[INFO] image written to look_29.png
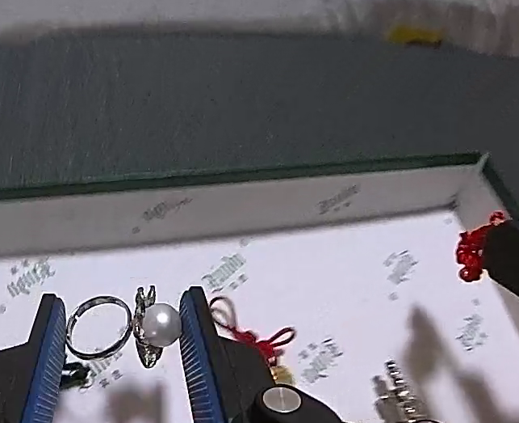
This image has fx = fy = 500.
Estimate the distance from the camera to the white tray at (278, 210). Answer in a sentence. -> The white tray at (278, 210) has a depth from the camera of 19.6 cm.
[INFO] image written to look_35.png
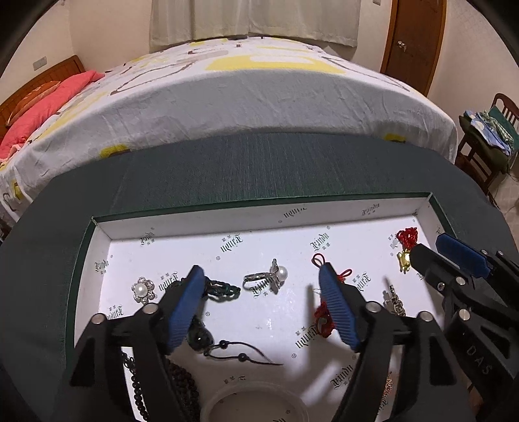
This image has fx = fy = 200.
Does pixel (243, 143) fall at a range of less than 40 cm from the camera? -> Yes
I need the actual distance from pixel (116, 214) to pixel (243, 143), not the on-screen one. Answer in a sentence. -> The distance separating pixel (116, 214) and pixel (243, 143) is roughly 20.4 cm.
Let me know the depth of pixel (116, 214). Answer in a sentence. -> The photo places pixel (116, 214) at a depth of 13.6 cm.
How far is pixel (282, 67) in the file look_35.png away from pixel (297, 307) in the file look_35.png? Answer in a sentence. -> The distance separating pixel (282, 67) in the file look_35.png and pixel (297, 307) in the file look_35.png is roughly 33.4 cm.
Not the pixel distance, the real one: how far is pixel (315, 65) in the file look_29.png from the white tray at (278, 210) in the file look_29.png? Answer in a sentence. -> The white tray at (278, 210) in the file look_29.png lies at a distance from pixel (315, 65) in the file look_29.png of about 18.1 cm.
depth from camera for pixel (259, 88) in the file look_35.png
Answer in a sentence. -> Along the camera's viewing axis, pixel (259, 88) in the file look_35.png is 26.7 cm out.
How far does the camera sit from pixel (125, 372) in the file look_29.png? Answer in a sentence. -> Pixel (125, 372) in the file look_29.png is at a depth of 15.2 cm.
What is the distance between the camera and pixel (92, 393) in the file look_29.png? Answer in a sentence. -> The estimated depth of pixel (92, 393) in the file look_29.png from the camera is 14.4 cm.
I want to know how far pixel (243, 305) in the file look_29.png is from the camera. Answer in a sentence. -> In camera coordinates, pixel (243, 305) in the file look_29.png has a depth of 17.9 cm.
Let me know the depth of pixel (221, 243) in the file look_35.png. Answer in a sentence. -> From the lens, pixel (221, 243) in the file look_35.png is about 15.7 cm away.
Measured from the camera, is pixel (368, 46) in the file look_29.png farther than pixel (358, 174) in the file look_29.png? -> Yes
